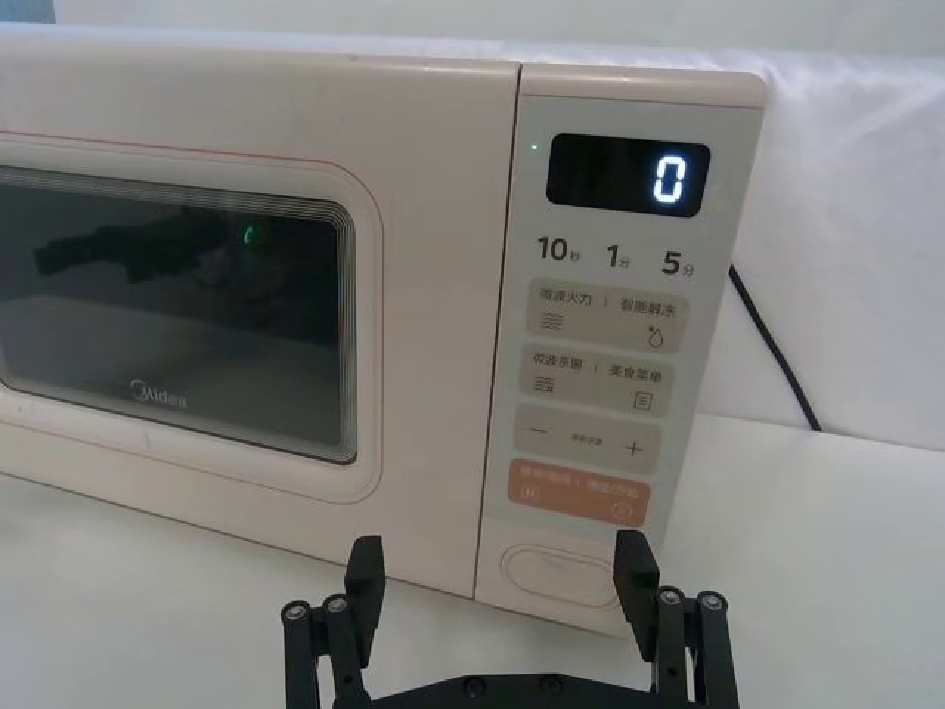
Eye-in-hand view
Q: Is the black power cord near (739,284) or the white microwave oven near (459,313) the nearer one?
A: white microwave oven
